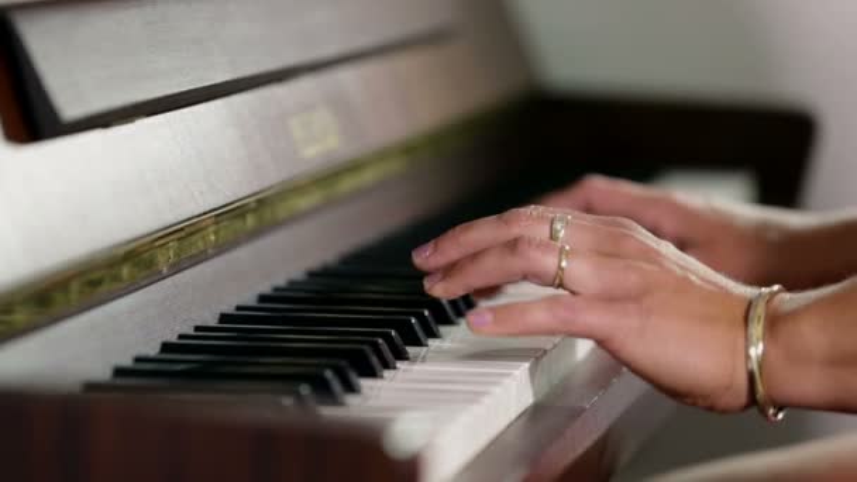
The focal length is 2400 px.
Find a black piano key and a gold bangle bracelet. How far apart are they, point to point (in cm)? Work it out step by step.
Black piano key: at (207, 389), depth ≈ 97.4 cm
Gold bangle bracelet: at (760, 350), depth ≈ 107.3 cm
Difference across the image ≈ 23.8 cm
Depth difference = 107.3 - 97.4 = 9.9 cm
Total distance = sqrt(difference across the image^2 + depth difference^2) = sqrt(23.8^2 + 9.9^2) = 25.8 cm
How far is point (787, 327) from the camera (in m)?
1.074
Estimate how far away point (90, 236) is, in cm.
104.0
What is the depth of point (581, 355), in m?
1.147
